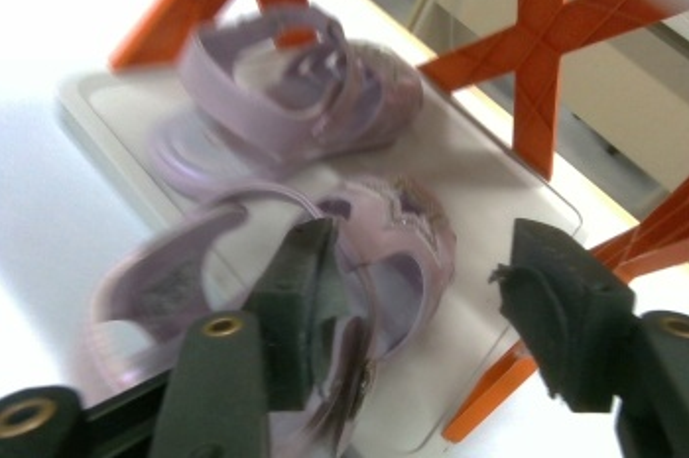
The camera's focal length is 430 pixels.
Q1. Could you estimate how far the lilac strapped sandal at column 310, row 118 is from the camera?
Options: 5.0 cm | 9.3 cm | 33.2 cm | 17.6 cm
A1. 17.6 cm

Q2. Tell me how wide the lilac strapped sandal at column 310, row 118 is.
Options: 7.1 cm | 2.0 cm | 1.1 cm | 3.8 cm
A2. 7.1 cm

